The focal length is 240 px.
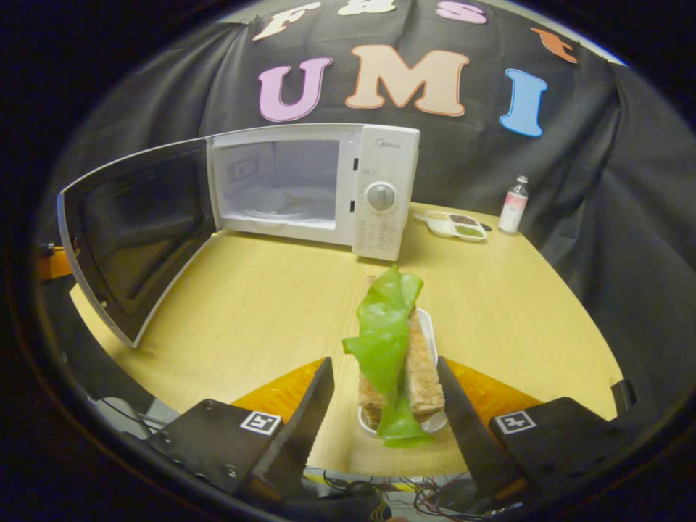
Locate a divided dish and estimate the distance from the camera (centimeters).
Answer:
(457, 225), 54.4 centimeters

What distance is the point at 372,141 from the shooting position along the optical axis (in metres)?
0.279

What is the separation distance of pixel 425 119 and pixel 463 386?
2.375ft

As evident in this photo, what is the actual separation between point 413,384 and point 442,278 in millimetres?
300

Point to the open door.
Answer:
(139,232)

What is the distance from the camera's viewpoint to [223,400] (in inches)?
6.93

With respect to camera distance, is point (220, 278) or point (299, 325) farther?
point (220, 278)

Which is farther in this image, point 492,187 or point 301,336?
point 492,187

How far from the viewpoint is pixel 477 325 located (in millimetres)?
273

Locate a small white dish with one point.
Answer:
[428,322]

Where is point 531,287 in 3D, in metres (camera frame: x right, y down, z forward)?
(0.352, 0.058, 0.341)

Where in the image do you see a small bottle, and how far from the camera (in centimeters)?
[514,204], 49.0 centimeters

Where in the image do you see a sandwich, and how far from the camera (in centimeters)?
(423,362), 11.7 centimeters

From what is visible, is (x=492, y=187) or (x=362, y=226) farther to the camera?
(x=492, y=187)

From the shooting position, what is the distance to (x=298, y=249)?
0.440 m

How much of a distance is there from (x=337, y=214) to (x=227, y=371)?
0.323 meters

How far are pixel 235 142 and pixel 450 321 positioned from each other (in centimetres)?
49.3

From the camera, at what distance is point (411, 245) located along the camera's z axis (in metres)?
0.467

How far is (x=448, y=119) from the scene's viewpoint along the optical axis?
0.514m

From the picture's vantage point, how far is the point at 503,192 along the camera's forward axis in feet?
1.971

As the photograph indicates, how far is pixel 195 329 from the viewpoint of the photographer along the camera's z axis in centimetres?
25.9

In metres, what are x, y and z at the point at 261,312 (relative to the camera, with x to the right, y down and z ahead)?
(-0.121, 0.079, 0.295)
